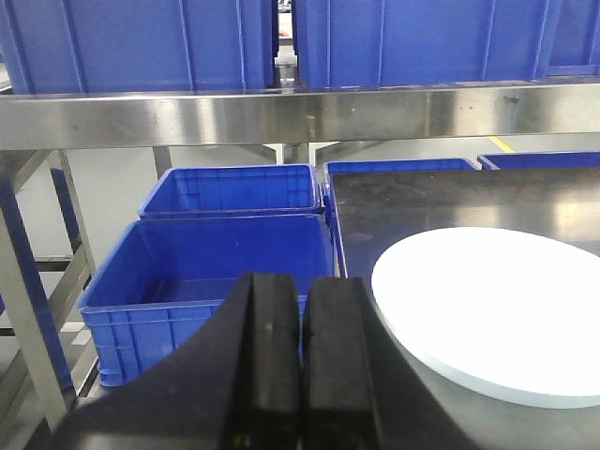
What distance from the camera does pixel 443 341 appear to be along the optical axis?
11.64 inches

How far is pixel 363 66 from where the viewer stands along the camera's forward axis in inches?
22.79

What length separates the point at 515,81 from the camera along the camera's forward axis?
22.98 inches

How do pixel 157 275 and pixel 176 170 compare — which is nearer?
pixel 157 275

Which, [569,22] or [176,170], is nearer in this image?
[569,22]

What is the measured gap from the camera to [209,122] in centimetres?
54.7

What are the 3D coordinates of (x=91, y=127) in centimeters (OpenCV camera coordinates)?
(-23.4, -8.8, 54.9)

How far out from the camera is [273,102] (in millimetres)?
539

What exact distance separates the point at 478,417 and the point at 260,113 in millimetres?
388

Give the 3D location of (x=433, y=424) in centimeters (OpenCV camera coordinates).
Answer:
(2.0, 3.1, 6.7)

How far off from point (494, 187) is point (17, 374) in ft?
3.875

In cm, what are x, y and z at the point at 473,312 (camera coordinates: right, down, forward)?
(13.0, 7.8, 33.3)

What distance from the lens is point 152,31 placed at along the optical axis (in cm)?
53.7

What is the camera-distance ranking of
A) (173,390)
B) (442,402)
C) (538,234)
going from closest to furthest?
1. (173,390)
2. (442,402)
3. (538,234)

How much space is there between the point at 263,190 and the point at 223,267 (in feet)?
1.330

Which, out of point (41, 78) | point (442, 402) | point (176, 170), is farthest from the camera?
point (176, 170)

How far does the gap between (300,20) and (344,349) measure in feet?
1.828

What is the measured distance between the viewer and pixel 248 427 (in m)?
0.076

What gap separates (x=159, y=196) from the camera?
1.226m

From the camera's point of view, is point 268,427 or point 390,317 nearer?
point 268,427

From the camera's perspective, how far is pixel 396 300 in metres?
0.332

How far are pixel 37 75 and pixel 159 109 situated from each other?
15.4cm

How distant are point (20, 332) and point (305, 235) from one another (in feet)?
1.906
